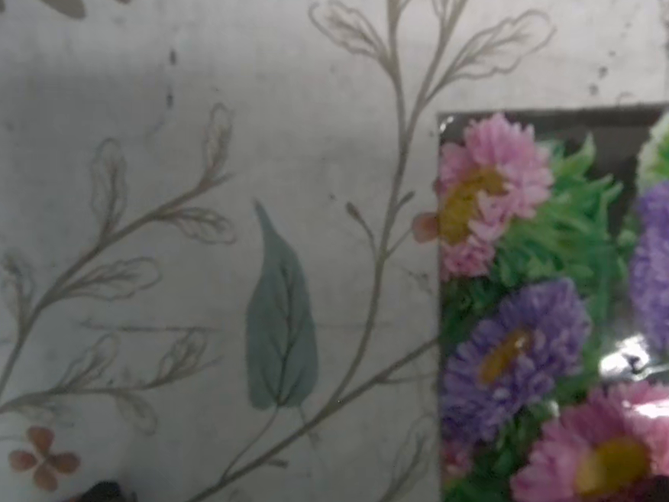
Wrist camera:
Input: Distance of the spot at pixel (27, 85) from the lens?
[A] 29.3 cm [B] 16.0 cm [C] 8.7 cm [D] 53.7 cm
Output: C
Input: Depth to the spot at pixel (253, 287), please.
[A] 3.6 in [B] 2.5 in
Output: A
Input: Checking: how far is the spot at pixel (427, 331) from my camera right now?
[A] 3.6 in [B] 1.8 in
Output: A
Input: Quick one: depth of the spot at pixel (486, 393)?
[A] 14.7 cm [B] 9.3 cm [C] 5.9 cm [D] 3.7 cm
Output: B
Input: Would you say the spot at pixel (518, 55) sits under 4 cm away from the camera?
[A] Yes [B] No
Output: B
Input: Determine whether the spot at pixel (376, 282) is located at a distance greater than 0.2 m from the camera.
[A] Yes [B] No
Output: B
